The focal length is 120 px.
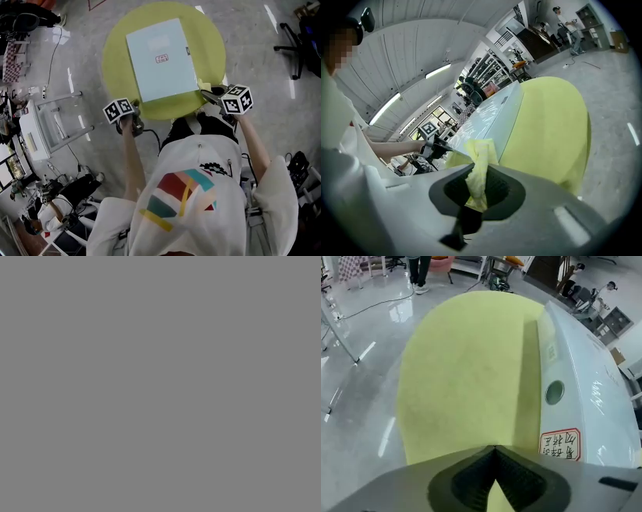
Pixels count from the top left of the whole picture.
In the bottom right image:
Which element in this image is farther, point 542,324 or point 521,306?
point 521,306

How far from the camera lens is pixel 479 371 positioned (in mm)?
138

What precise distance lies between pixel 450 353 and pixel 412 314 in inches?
60.55

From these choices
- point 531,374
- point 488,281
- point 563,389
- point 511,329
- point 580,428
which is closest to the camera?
point 580,428

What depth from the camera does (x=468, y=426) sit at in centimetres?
11.8

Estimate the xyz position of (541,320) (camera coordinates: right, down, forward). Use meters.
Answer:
(0.132, -0.147, 0.229)

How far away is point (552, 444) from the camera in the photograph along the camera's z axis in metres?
0.090

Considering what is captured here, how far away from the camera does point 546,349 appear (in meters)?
0.166

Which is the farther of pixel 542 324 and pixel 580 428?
pixel 542 324

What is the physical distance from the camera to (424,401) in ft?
0.365

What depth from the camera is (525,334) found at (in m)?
0.207

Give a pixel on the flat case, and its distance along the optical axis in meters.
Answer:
[587,401], 0.085 meters

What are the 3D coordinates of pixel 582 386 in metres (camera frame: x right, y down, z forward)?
(0.100, 0.001, 0.093)

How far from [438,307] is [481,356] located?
0.415 ft

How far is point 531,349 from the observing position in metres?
0.189

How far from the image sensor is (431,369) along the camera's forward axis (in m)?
0.127

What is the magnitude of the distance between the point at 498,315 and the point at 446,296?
1904 millimetres

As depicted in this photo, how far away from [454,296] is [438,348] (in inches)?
79.50
